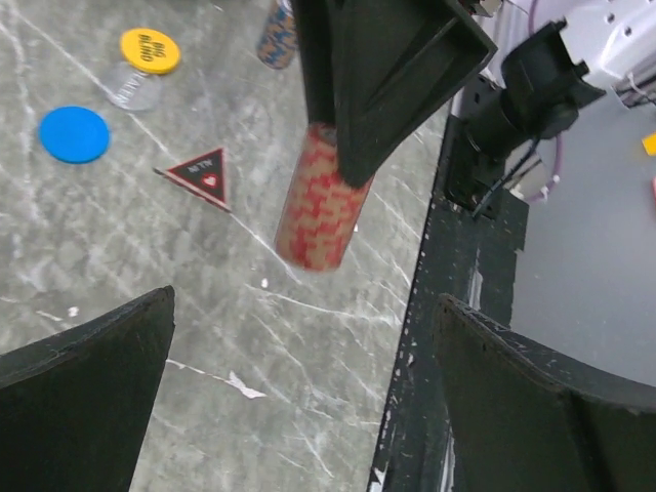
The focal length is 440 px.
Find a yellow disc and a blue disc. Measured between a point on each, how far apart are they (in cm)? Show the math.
Yellow disc: at (150, 49), depth ≈ 39.5 cm
Blue disc: at (74, 134), depth ≈ 34.8 cm
Difference across the image ≈ 9.8 cm
Depth difference = 39.5 − 34.8 = 4.7 cm
Total distance = √(difference across the image² + depth difference²) = √(9.8² + 4.7²) = 10.9 cm
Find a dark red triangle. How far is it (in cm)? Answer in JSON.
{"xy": [202, 174], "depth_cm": 37.9}
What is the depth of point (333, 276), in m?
0.399
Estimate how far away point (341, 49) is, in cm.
16.8
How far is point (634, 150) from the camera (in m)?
0.657
